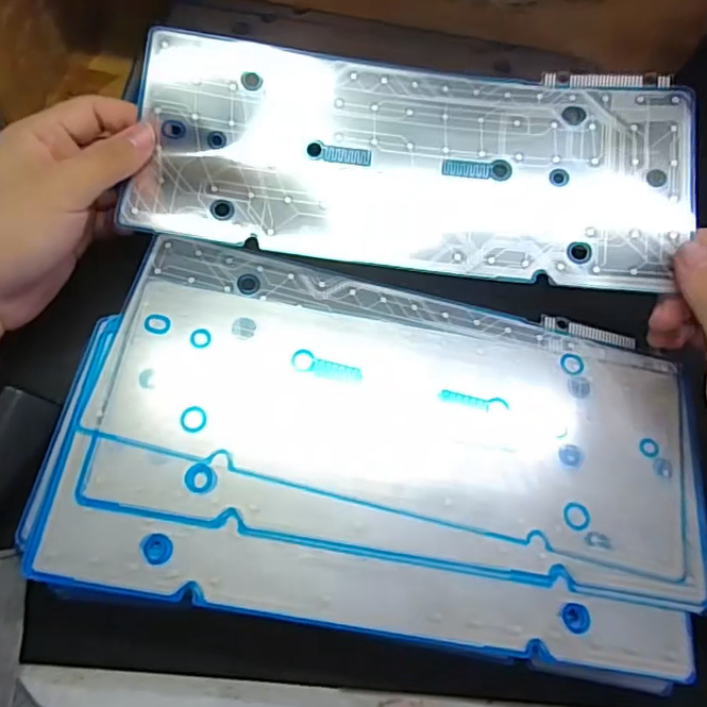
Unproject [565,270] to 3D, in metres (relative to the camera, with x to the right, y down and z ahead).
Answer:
(0.106, -0.043, 0.308)

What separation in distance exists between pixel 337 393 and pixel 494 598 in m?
0.11

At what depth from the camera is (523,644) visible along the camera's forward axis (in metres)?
0.28

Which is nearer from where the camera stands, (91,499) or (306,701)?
(91,499)

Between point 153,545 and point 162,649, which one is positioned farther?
point 162,649

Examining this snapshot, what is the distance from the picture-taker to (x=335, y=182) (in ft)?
1.03

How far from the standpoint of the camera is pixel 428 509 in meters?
0.29

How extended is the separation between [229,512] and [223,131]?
0.19 meters

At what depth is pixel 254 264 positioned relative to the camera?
31.9cm

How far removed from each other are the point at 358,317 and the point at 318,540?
4.25 inches

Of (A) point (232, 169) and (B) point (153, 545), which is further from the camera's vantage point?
(A) point (232, 169)

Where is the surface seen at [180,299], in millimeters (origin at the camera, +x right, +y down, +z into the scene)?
(-88, -28, 307)

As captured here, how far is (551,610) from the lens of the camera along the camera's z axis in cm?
28.2

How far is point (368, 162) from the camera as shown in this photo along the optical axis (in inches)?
12.41

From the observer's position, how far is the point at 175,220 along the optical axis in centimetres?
30.0

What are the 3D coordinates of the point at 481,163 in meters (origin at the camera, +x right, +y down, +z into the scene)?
(0.067, -0.101, 0.315)

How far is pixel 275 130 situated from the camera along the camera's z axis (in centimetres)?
31.5

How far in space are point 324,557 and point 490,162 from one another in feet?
0.69

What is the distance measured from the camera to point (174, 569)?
0.883 feet

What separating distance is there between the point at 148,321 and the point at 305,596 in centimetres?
14.6

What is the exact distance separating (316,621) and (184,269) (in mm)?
175
